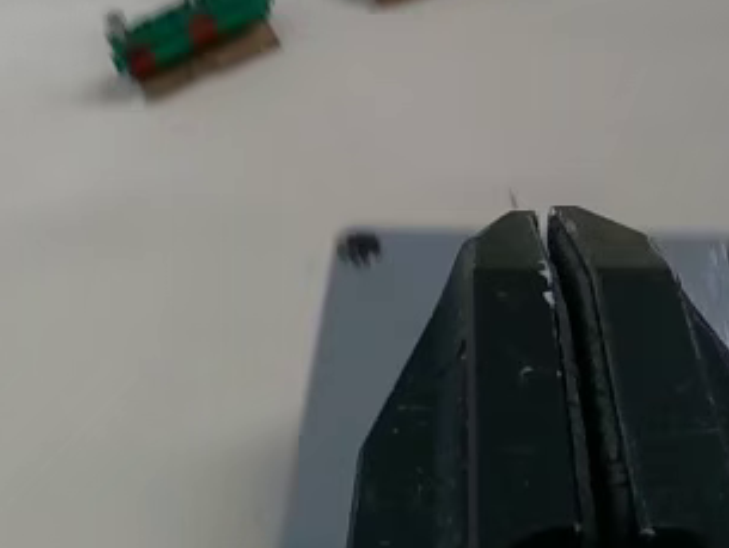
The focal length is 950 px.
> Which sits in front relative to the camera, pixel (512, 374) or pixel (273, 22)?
pixel (512, 374)
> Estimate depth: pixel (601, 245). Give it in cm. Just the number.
8
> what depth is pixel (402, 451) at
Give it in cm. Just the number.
7
